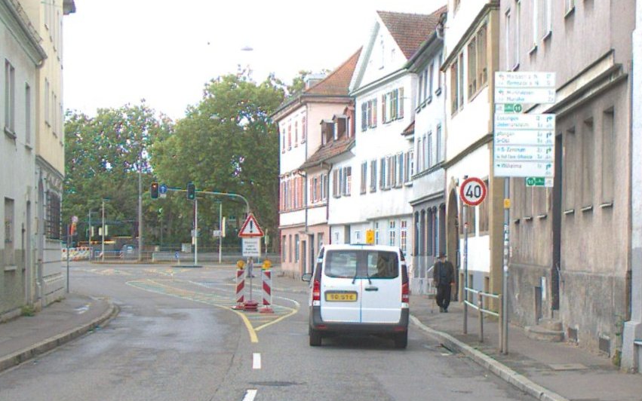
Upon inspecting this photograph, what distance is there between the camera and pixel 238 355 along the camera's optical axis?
20.8 m

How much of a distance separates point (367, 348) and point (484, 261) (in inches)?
442

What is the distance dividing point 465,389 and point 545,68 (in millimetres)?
8952

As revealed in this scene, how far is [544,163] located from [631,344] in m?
4.45

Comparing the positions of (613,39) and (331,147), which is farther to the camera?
(331,147)

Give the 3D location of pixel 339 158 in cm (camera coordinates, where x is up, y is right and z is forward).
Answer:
(228, 111, 6971)

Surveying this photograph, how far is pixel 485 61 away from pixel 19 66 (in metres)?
12.5

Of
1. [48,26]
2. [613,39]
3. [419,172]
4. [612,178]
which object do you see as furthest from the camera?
[419,172]

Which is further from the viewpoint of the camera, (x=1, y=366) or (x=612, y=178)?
(x=612, y=178)

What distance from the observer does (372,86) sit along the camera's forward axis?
63.3 meters

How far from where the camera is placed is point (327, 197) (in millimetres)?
72849

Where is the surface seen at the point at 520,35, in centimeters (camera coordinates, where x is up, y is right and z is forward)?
(344, 439, 2680)

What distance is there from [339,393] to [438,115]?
33124mm

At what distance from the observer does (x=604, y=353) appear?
62.7ft

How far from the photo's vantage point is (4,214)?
29.4 metres

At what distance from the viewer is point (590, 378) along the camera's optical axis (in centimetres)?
1599

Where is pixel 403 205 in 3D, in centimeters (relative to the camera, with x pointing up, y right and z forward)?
(-23, 396, 5829)

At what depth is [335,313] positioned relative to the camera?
21876mm

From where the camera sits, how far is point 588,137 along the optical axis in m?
20.8

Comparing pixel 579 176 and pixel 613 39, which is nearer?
pixel 613 39

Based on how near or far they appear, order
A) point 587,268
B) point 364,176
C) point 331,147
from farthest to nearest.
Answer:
point 331,147
point 364,176
point 587,268

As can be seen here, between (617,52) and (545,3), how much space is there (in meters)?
5.88

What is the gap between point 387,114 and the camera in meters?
61.8
